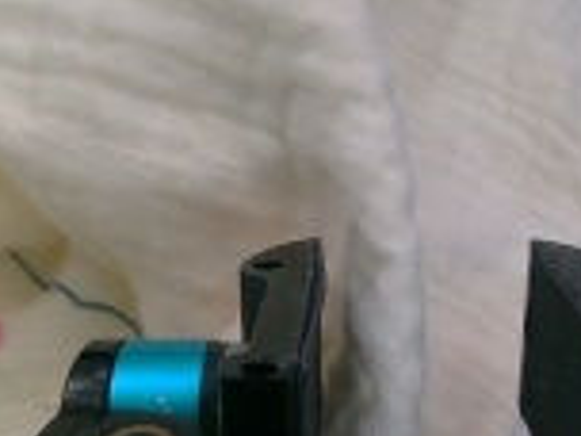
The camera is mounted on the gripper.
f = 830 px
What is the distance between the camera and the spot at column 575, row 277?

Depth: 9.4 centimeters.

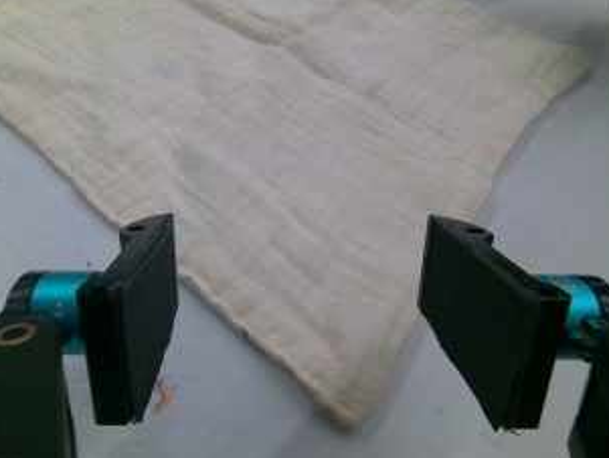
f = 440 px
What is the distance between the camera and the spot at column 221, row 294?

Depth: 15.5 centimeters.

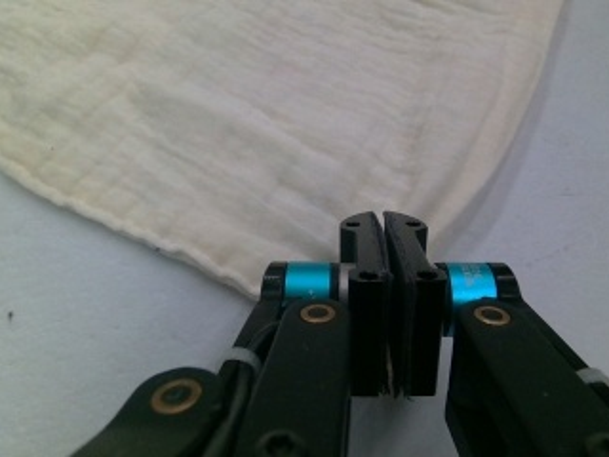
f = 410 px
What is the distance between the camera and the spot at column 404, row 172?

Depth: 12.8 centimeters.

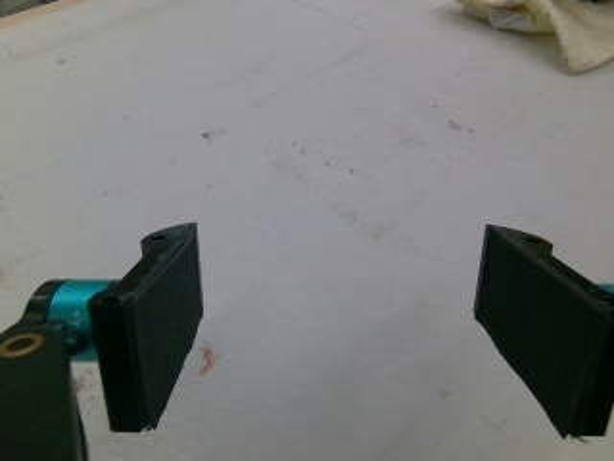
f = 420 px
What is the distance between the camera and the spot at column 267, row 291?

Depth: 17.8 centimeters.

